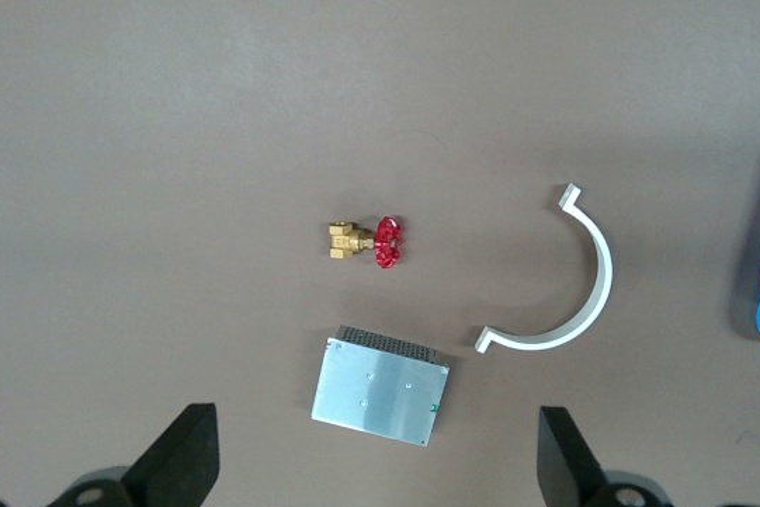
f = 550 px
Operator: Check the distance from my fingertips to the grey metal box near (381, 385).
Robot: Roughly 16.5 inches.
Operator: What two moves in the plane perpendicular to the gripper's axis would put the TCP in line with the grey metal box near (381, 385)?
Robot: 0.9 inches to the left / 5.3 inches down.
